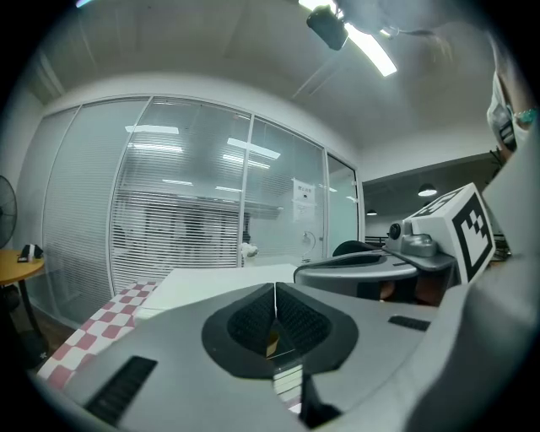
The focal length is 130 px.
Query: Tell me how much more distant the point at <316, 127> is than the point at <271, 248>. In m, please. A rough figure will do.
Result: 0.4 meters
Query: Judging from the image, how far is the point at <271, 248> from the point at <291, 129> in m? A rough figure will do.
Result: 1.4 meters
Query: is the point at <350, 238> closer than 3.6 meters to the camera
Result: Yes
Query: Of the point at <170, 265> and the point at <291, 129>, which one is farther from the camera?
Result: The point at <291, 129>
